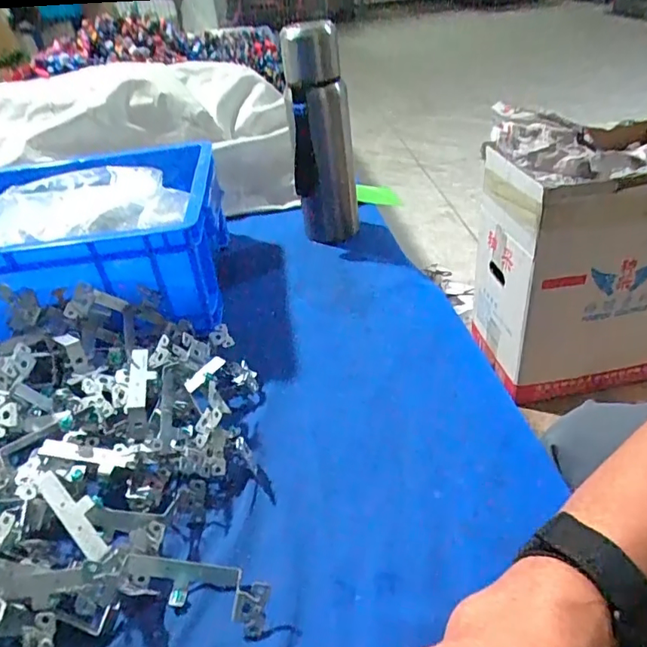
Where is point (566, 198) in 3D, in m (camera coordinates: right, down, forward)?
(0.431, -0.221, 0.909)

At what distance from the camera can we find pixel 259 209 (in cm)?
79.2

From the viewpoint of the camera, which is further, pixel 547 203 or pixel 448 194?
pixel 448 194

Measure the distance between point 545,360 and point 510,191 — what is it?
1.324ft

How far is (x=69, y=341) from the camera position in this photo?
43.0cm

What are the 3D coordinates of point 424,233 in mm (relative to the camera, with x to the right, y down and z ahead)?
(456, -408, 2321)

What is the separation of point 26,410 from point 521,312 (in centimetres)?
97.2

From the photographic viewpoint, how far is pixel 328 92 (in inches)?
22.67

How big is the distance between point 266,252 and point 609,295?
78.0 cm

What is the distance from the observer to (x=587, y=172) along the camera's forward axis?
113.8cm

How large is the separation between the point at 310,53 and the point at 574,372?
96.9 centimetres

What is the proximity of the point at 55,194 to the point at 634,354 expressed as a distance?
4.022 ft

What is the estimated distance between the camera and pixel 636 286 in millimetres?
1066

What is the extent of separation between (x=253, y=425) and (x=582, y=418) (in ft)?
0.834

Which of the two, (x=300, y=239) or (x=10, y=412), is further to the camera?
(x=300, y=239)

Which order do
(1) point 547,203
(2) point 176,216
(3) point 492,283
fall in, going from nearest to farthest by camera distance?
(2) point 176,216 → (1) point 547,203 → (3) point 492,283

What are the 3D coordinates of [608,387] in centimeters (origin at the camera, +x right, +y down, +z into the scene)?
(69.7, 15.6, 125.1)

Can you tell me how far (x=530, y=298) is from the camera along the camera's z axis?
1078 mm

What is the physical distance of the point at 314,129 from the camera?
1.987ft

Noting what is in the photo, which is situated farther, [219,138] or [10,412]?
[219,138]

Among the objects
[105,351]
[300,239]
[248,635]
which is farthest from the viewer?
[300,239]

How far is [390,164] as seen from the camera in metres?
2.786

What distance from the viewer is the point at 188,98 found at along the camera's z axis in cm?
77.1
